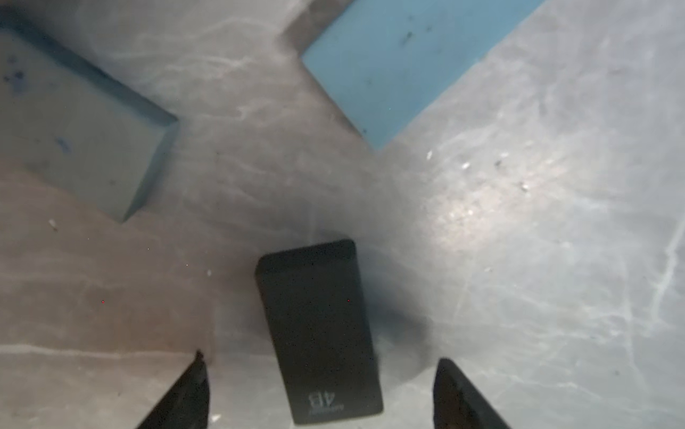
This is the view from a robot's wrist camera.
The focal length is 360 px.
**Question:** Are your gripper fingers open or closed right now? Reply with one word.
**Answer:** Open

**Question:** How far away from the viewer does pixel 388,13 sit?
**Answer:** 6.5 centimeters

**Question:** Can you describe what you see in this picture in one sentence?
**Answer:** A small black block marked 4B sits on a shiny, marbled grey surface between two dark gripper fingertips, with a light blue block and a grey-blue block further back.

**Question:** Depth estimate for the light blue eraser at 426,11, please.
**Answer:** 6.5 centimeters

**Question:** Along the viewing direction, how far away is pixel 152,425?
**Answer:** 7.4 centimeters

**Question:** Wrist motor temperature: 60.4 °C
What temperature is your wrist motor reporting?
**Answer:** 60.4 °C

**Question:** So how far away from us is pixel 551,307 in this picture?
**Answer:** 10.2 centimeters

